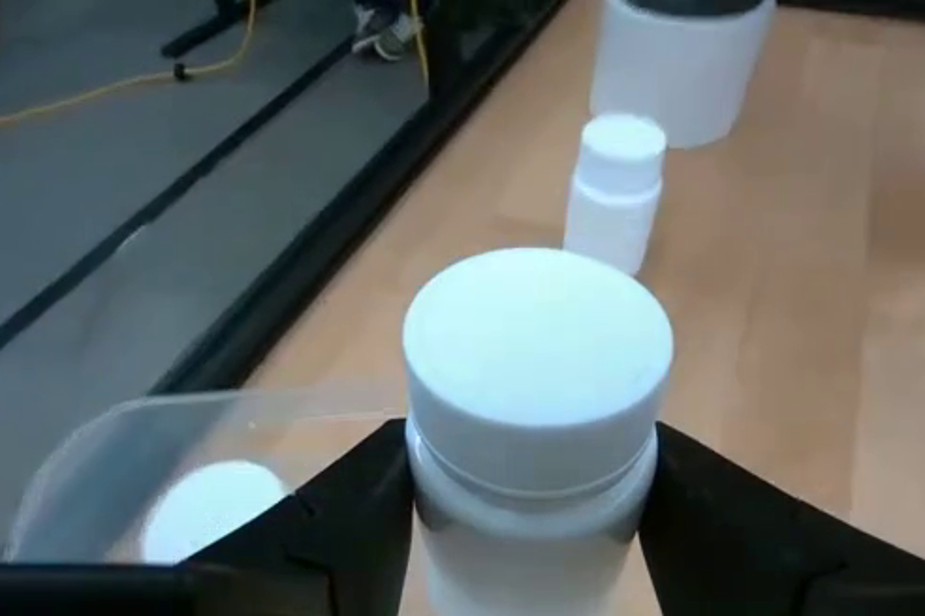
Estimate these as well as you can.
Q: Determine whether the white cap @ (538, 335) is narrower than 7 cm. Return JSON.
A: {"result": true}
Q: Can you see whether the white cap @ (538, 335) or the bottle @ (621, 156) is farther from the camera? Return JSON.
A: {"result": "bottle"}
